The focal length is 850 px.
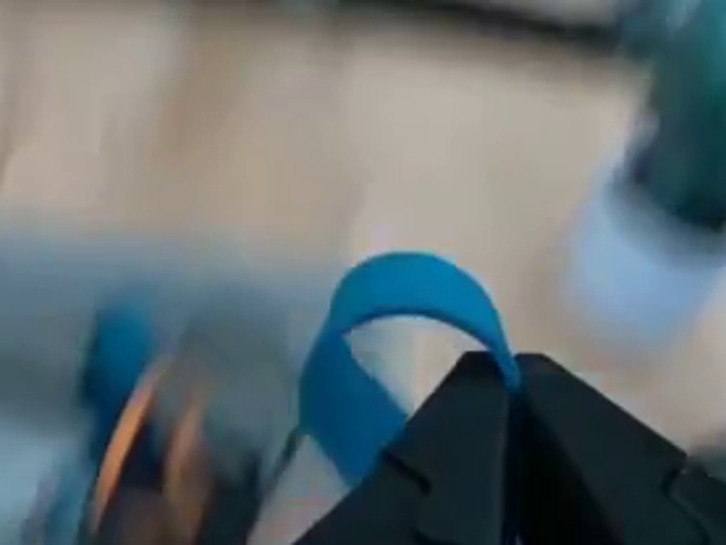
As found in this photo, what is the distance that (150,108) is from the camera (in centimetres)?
50.8

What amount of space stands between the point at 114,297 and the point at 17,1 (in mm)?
288

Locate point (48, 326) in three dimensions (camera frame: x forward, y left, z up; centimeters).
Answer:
(36.8, 13.2, -2.2)

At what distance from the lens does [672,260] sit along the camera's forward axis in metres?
0.457

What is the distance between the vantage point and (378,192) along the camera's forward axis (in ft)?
1.698

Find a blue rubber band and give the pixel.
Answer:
(412, 355)

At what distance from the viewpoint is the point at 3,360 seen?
37.3 centimetres

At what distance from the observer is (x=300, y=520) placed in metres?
0.358

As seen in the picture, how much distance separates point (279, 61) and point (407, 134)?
10.1 centimetres

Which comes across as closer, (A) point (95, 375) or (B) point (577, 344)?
(A) point (95, 375)

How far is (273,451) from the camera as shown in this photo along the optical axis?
14.45 inches

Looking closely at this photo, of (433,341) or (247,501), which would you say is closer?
(247,501)

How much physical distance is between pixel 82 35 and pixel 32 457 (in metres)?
0.291

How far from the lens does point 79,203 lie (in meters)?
0.446

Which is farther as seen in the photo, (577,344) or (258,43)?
(258,43)

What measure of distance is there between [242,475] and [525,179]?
309 millimetres

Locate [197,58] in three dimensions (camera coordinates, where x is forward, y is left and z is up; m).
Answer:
(0.551, 0.106, 0.139)

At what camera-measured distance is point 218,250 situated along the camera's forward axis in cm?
45.2
